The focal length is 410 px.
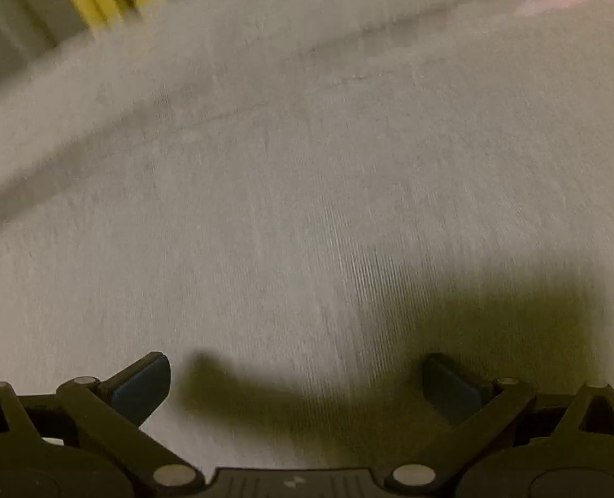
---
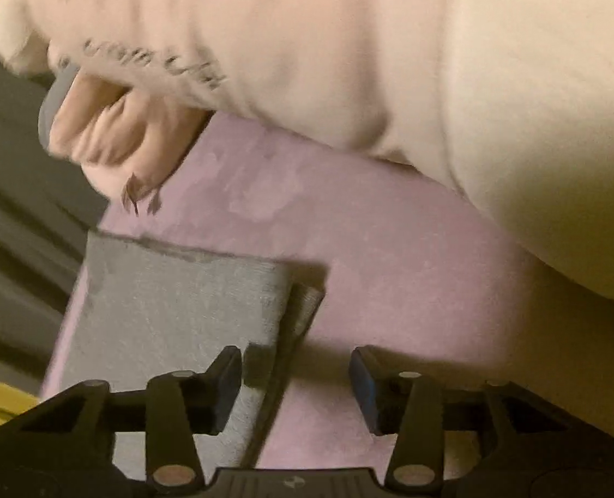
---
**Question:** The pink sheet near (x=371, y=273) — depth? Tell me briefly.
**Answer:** Around 7.8 inches.

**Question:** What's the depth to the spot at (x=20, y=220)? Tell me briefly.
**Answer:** Depth: 44.0 inches.

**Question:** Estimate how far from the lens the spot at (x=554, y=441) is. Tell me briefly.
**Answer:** About 2.3 inches.

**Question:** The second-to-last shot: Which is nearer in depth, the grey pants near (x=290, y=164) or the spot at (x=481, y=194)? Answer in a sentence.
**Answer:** The closer one is the spot at (x=481, y=194).

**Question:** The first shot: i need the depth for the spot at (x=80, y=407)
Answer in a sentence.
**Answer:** I'd say 2.9 inches.

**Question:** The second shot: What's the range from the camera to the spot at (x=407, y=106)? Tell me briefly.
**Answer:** Roughly 4.1 inches.

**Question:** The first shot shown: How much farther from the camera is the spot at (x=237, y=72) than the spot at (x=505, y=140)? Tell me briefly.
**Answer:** Roughly 2.6 inches.

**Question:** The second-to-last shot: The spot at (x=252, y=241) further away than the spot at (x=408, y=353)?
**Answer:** yes

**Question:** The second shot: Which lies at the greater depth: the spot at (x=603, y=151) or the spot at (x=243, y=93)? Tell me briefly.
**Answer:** The spot at (x=243, y=93), I'd say.

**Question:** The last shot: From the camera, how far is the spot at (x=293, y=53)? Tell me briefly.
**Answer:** Close to 4.4 inches.

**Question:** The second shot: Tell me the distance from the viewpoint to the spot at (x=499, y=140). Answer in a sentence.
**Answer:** I'd estimate 3.3 inches.

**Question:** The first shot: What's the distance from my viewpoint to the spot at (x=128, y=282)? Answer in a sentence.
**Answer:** It's 9.0 inches away.

